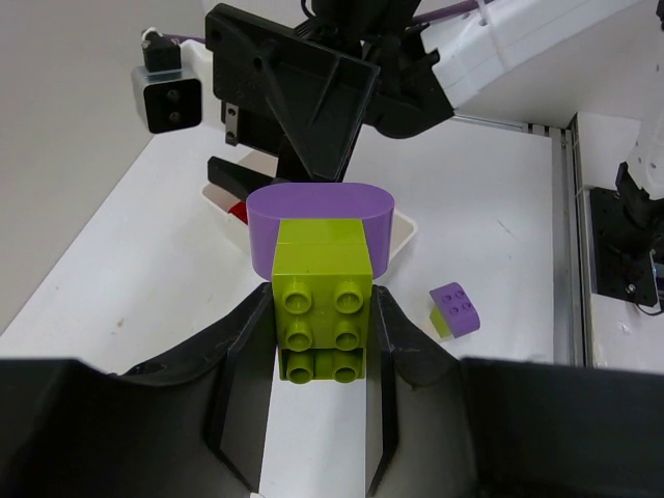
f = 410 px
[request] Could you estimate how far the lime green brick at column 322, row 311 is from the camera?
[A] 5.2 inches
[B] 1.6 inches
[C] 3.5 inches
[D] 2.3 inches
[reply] [A] 5.2 inches
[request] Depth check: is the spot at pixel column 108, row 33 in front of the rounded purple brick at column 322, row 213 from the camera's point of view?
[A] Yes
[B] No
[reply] [B] No
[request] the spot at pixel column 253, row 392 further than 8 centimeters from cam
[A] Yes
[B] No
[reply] [A] Yes
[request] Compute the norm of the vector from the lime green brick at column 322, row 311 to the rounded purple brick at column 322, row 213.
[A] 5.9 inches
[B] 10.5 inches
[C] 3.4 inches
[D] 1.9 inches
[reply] [D] 1.9 inches
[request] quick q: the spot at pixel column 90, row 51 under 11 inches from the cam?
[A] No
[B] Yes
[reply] [A] No
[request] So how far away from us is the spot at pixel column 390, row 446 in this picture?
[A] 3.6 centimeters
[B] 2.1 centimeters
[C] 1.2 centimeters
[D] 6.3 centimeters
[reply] [D] 6.3 centimeters
